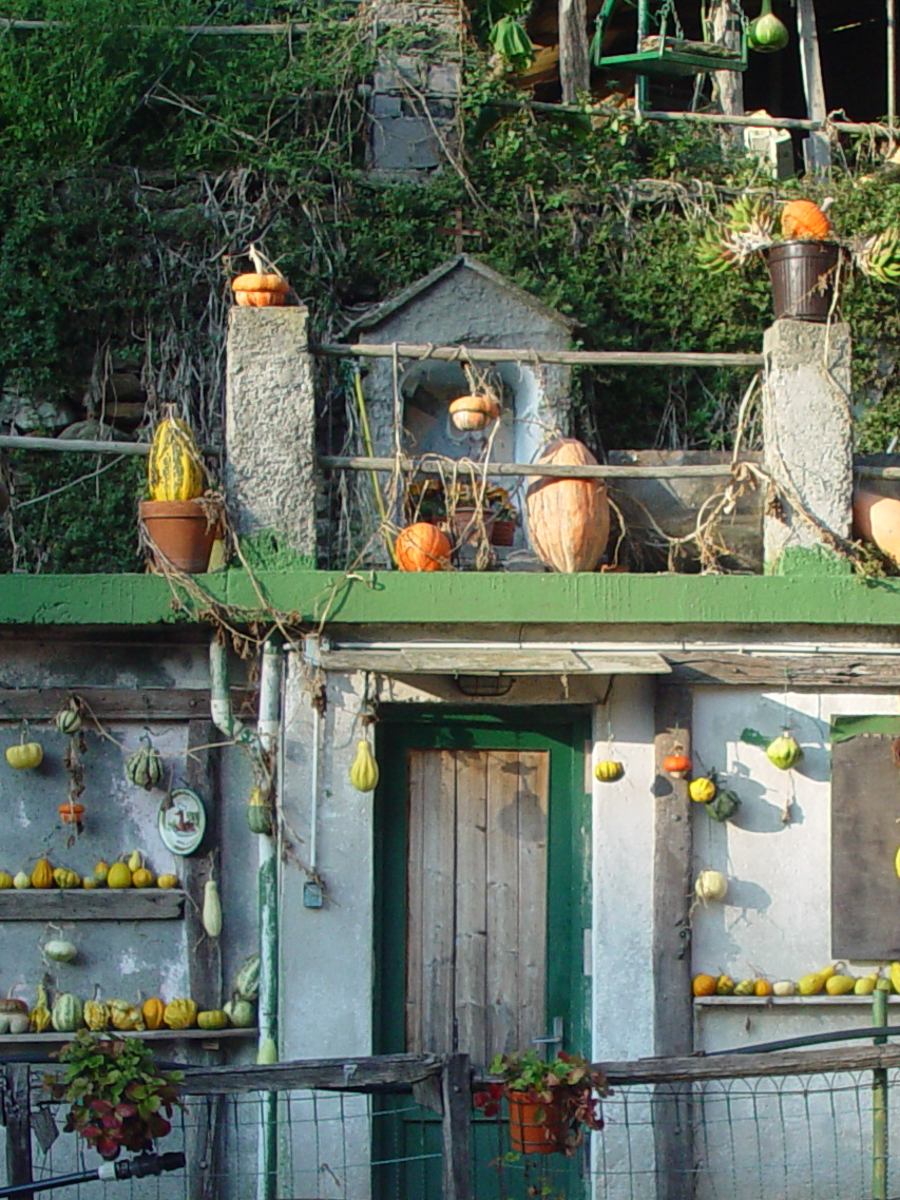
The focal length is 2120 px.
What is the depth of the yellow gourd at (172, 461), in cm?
895.3
